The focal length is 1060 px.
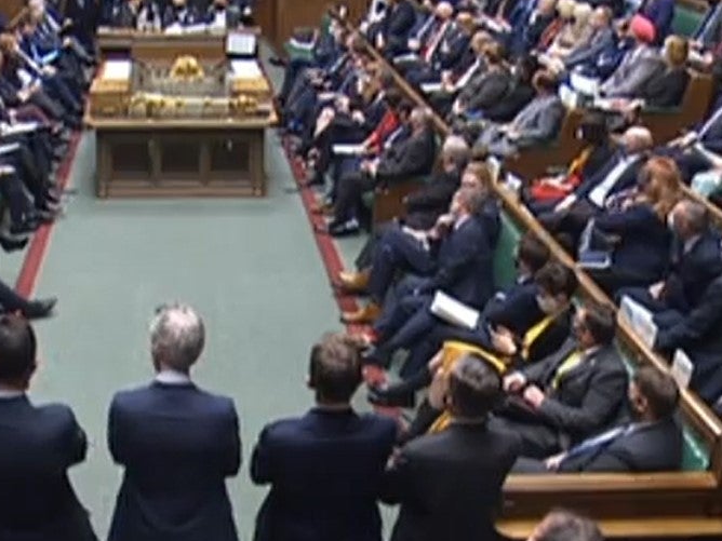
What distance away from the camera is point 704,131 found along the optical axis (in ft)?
26.1

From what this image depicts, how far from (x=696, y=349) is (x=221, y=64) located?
6085mm

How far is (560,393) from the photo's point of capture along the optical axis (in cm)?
434

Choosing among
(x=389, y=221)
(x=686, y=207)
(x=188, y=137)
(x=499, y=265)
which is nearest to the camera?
(x=686, y=207)

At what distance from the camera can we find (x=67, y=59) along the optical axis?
12110 millimetres

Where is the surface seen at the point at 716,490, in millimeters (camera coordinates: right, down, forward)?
(1082, 698, 3526)

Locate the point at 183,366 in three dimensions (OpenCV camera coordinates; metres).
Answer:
(-0.51, 0.27, 2.94)

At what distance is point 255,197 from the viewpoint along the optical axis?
895 cm

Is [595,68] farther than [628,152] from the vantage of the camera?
Yes

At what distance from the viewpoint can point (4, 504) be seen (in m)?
2.81

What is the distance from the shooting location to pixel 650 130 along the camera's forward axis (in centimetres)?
838

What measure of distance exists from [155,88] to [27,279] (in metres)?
2.85

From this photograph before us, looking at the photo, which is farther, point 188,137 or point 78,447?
point 188,137

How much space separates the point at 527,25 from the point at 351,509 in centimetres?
963

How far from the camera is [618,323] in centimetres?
448

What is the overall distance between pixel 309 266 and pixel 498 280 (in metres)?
1.87

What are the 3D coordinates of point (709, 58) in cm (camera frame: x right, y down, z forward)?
(275, -170, 946)

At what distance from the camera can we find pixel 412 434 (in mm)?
3833

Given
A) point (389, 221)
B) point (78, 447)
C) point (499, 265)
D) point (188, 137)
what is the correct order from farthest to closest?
point (188, 137), point (389, 221), point (499, 265), point (78, 447)

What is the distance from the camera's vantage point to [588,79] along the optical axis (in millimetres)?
9643

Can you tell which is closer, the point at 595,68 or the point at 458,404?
the point at 458,404

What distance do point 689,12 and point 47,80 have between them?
21.5 ft

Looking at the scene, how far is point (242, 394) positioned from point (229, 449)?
2.67 metres
